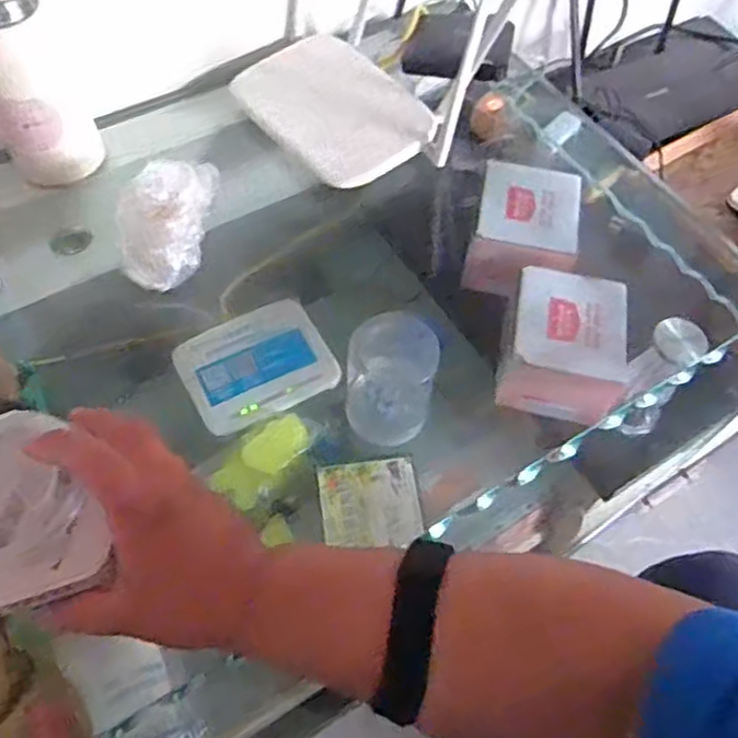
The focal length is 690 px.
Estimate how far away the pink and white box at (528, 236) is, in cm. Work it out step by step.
Opposite edges: (535, 167), (509, 297)
Actual size ≈ 14.5 cm
Size in the image = √((535 - 509)² + (297 - 167)²) = 133 px
Distance = focal length × actual size / size in the image = 690 × 14.5 / 133 = 75.2 cm
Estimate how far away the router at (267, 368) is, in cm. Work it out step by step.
Opposite edges: (189, 396), (320, 334)
Actual size ≈ 15.3 cm
Size in the image = √((320 - 189)² + (396 - 334)²) = 145 px
Distance = focal length × actual size / size in the image = 690 × 15.3 / 145 = 72.8 cm
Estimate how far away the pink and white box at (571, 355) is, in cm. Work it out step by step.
Opposite edges: (561, 271), (561, 420)
Actual size ≈ 14.9 cm
Size in the image = 420 - 271 = 149 px
Distance = focal length × actual size / size in the image = 690 × 14.9 / 149 = 69.0 cm
